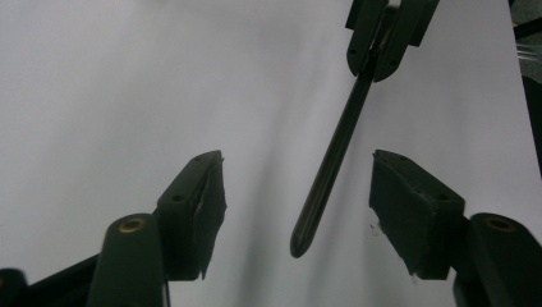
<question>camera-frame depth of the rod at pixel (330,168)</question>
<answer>It's 11.2 cm away.</answer>
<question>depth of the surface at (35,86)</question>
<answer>It's 19.5 cm away.</answer>
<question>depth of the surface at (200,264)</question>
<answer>It's 7.3 cm away.</answer>
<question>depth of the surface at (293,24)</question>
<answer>It's 22.4 cm away.</answer>
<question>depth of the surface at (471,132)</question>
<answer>It's 18.5 cm away.</answer>
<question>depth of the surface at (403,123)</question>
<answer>It's 18.6 cm away.</answer>
